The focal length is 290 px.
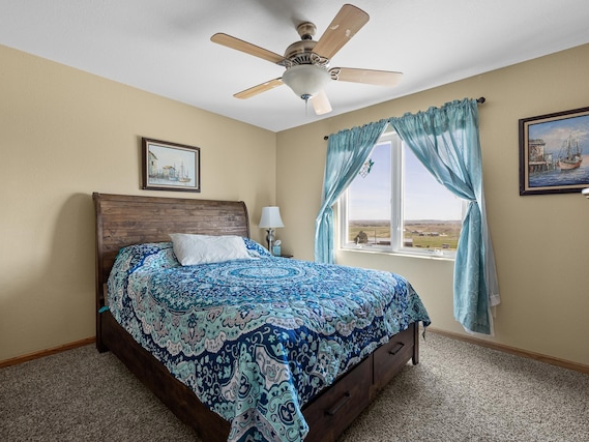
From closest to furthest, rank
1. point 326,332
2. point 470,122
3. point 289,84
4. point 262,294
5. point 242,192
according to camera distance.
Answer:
point 326,332 → point 262,294 → point 289,84 → point 470,122 → point 242,192

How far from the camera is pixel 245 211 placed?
3.91 meters

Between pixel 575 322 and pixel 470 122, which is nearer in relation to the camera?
pixel 575 322

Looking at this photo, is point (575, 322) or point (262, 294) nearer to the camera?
point (262, 294)

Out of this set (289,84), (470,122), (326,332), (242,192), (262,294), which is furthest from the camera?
(242,192)

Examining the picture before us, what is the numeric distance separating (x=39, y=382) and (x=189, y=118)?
281 centimetres

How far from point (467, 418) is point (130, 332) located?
2.27 metres

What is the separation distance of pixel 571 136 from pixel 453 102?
0.96 metres

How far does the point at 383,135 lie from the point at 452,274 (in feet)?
5.66

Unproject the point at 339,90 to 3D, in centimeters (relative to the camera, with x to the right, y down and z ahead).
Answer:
(48, -139, 305)

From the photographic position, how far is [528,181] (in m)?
2.39

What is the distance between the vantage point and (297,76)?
6.32ft

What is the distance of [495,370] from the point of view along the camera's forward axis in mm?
2217

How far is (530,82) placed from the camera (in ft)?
7.84

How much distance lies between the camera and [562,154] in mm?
2240

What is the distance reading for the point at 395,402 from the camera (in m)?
1.85

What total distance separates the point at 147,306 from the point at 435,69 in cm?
304

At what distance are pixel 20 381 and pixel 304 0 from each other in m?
3.29

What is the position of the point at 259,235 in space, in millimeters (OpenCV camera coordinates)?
(-520, 216, 4305)

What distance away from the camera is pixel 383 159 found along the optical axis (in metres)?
3.42

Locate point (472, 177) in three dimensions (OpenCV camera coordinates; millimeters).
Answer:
(1651, -402, 2625)

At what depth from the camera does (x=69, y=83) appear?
265 cm

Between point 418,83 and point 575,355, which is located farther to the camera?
point 418,83
